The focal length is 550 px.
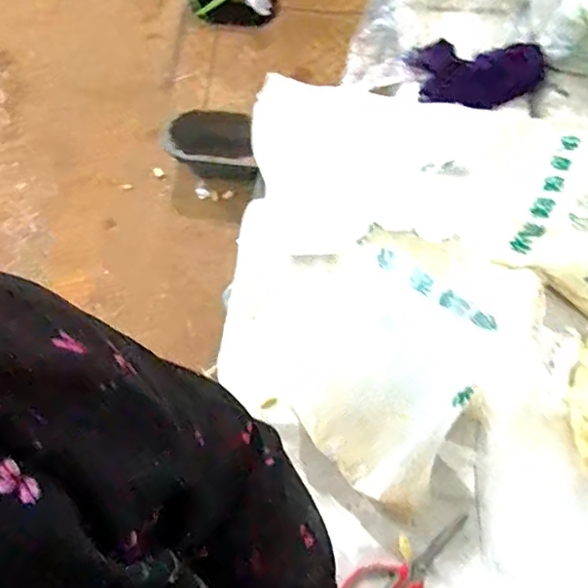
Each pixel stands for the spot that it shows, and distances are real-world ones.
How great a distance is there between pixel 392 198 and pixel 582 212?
0.244 metres

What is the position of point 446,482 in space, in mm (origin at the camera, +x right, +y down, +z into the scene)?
(191, 236, 690)

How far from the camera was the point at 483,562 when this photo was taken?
667 mm

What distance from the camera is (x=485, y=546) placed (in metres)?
0.672

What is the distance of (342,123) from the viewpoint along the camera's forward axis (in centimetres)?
76.6

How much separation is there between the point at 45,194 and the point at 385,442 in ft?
3.961

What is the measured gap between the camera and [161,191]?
4.752ft

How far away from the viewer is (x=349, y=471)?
0.664 metres

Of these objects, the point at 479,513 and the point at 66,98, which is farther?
the point at 66,98

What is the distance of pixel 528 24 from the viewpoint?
4.003ft

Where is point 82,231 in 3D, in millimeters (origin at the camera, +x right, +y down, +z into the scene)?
(-549, -163, 1432)

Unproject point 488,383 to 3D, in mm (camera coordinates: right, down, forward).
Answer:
(242, 111, 689)

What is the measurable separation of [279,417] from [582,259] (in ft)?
1.422

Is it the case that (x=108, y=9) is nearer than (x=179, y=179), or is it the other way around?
(x=179, y=179)

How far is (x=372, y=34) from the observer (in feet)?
4.010

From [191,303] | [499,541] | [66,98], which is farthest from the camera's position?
[66,98]

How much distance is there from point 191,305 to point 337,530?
2.696 feet

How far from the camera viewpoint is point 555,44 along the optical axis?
112.2 centimetres

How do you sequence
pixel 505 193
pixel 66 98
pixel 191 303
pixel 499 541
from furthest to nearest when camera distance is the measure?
pixel 66 98
pixel 191 303
pixel 505 193
pixel 499 541

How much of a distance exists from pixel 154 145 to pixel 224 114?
201 mm

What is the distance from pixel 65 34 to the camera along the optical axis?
1628 mm

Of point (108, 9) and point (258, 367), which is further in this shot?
point (108, 9)

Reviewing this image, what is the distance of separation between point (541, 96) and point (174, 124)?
2.832 ft
